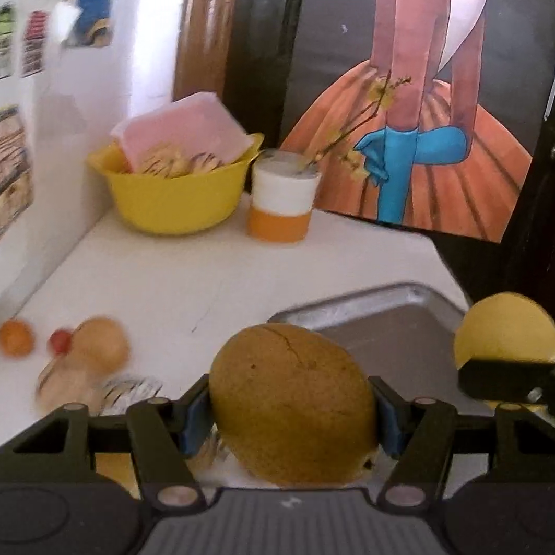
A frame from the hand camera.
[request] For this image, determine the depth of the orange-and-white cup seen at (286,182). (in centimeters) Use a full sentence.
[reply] From where the picture was taken, the orange-and-white cup seen at (286,182) is about 43.9 cm away.
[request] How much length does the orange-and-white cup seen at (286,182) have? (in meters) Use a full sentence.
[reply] Lengthwise, the orange-and-white cup seen at (286,182) comes in at around 0.114 m.
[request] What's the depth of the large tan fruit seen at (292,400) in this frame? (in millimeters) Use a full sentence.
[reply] Looking through the camera, the large tan fruit seen at (292,400) is about 111 mm away.
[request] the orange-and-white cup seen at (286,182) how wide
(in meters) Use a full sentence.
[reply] A gripper closing on the orange-and-white cup seen at (286,182) needs an opening of about 0.076 m.
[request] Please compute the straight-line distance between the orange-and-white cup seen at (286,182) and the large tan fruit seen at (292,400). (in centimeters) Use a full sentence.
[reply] A straight line from the orange-and-white cup seen at (286,182) to the large tan fruit seen at (292,400) would be 36.3 cm long.
